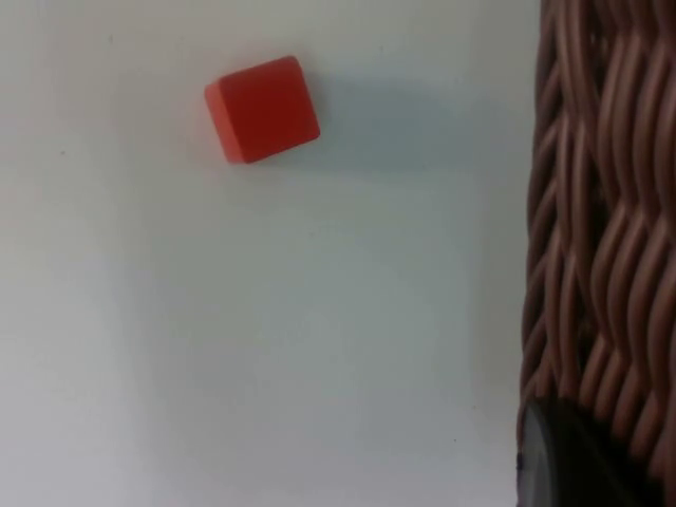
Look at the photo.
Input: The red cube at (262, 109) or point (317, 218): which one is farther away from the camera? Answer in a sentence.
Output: Point (317, 218) is further.
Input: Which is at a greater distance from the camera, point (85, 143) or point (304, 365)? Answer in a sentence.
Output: It would be point (304, 365).
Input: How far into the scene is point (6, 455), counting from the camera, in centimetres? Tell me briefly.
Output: Approximately 23.2 centimeters.
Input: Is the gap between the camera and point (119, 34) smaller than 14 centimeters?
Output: No
